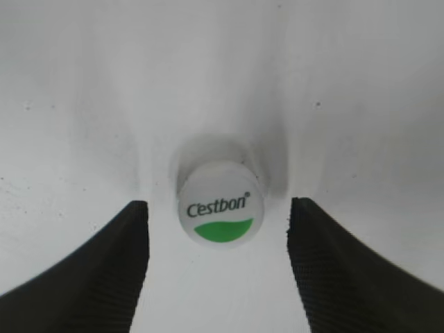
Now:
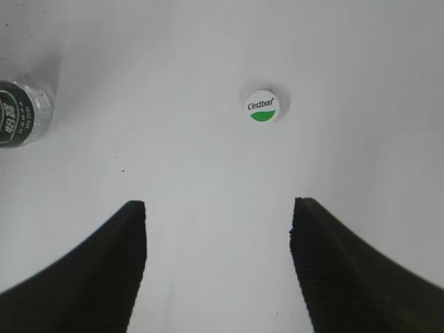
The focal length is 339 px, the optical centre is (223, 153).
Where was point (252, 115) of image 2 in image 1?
[197, 228]
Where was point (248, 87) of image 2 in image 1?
[187, 155]
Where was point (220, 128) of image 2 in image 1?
hidden
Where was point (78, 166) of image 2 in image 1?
out of view
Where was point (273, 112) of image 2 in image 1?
[249, 222]
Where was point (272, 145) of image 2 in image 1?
[247, 271]
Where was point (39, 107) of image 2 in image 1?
out of view
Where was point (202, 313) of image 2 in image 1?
out of view
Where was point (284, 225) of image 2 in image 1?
out of view
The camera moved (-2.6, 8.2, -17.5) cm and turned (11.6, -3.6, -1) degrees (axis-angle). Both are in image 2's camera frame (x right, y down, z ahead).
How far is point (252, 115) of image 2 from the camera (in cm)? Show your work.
In image 1: (197, 228)
Lens distortion: small
Corrected for the turn = (197, 228) rotated by (-11.6, 3.6, 1) degrees = (215, 304)
Shift in y = 304 − 115 = 189 px
Pixels from centre = 304 − 153 = 151 px
Depth = (focal length × move down − pixels from centre × move ahead) / shift = (339 × 8.2 − 151 × (-17.5)) / 189 = (2779.8 − (-2642.5)) / 189 = 5422.3 / 189 = 28.7 cm
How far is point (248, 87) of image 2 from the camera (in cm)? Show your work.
In image 1: (187, 155)
Lens distortion: small
Corrected for the turn = (187, 155) rotated by (-11.6, 3.6, 1) degrees = (207, 224)
Shift in y = 224 − 87 = 137 px
Pixels from centre = 224 − 153 = 71 px
Depth = (focal length × move down − pixels from centre × move ahead) / shift = (339 × 8.2 − 71 × (-17.5)) / 137 = (2779.8 − (-1242.5)) / 137 = 4022.3 / 137 = 29.4 cm
